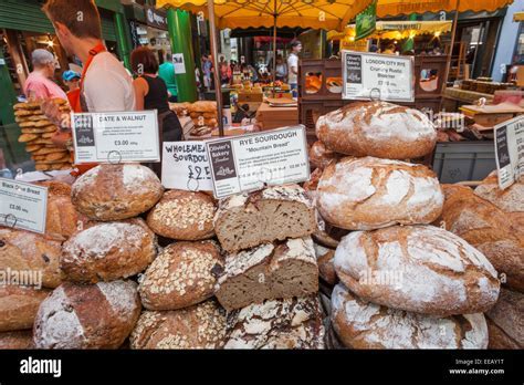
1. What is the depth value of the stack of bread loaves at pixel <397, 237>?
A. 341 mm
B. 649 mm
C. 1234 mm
B.
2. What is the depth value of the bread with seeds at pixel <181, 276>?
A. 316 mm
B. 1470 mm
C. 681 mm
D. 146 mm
C.
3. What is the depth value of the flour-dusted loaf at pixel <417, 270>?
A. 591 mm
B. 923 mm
A.
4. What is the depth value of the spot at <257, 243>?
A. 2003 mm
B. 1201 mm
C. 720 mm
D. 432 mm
C.
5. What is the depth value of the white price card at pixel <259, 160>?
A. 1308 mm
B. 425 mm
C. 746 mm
C.
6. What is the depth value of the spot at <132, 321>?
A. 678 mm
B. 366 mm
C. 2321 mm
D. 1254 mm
A.
